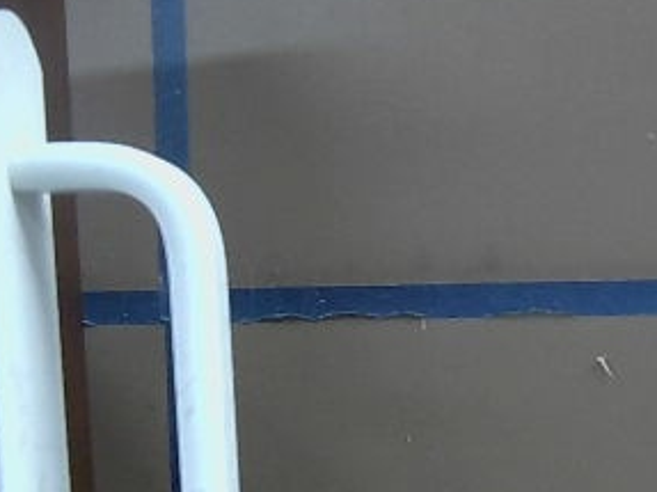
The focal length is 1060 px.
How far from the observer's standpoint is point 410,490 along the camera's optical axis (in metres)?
0.299

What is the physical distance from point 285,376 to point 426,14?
0.360 feet

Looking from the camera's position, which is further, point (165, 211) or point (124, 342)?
point (124, 342)

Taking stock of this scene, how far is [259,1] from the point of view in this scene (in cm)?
30.9

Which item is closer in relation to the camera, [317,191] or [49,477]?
[49,477]

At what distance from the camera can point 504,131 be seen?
295mm

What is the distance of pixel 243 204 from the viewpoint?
30.9 centimetres

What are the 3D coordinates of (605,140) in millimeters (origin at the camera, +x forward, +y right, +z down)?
(289, 76, -29)

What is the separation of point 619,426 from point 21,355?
18.1 cm

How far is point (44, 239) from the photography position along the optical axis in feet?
0.575

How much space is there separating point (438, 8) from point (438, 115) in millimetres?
30

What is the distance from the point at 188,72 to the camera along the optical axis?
0.313m

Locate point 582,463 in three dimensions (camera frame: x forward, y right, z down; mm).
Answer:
(289, 71, 61)

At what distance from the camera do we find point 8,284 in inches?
6.32

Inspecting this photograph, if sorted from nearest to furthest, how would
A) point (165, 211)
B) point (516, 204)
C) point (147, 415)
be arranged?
point (165, 211) < point (516, 204) < point (147, 415)

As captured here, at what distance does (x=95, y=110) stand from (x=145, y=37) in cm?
2.6

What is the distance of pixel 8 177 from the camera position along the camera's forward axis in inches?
6.47

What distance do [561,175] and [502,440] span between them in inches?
2.99

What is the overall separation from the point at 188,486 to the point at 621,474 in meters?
0.160

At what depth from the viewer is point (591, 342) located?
28.9 centimetres

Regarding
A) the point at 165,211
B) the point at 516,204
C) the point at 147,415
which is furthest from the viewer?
the point at 147,415

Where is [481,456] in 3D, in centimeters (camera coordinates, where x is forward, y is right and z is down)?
(29.5, 4.3, 5.9)

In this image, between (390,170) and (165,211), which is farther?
(390,170)
